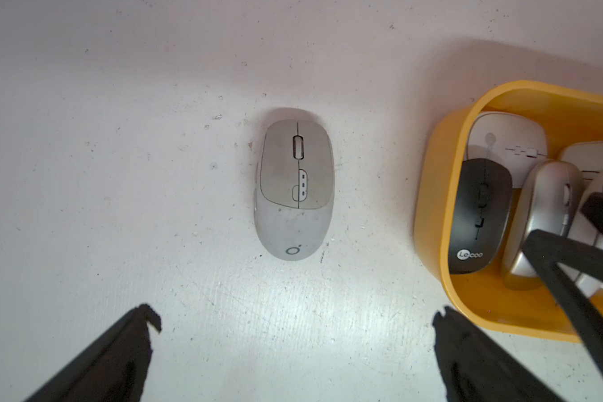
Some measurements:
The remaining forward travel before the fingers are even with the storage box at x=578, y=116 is 6.1 inches.
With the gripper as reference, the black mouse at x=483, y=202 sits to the right.
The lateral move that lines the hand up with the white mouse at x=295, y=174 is 0.1 inches right.
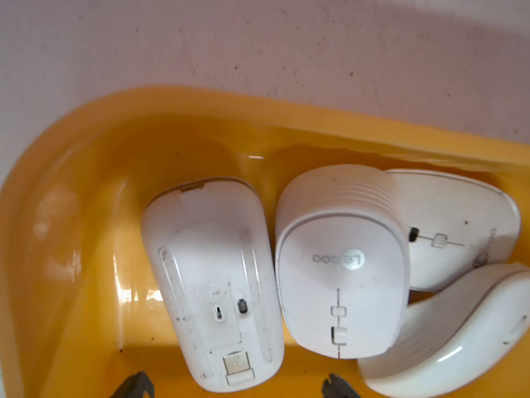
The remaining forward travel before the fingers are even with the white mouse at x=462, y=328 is 1.5 inches.
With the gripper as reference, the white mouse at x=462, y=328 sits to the right.
